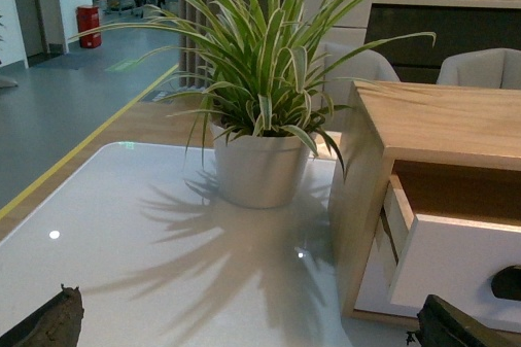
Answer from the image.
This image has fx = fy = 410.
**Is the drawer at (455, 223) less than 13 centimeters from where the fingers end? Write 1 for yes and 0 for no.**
0

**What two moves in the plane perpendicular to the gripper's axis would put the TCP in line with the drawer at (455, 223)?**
right 15.8 centimeters, down 7.2 centimeters

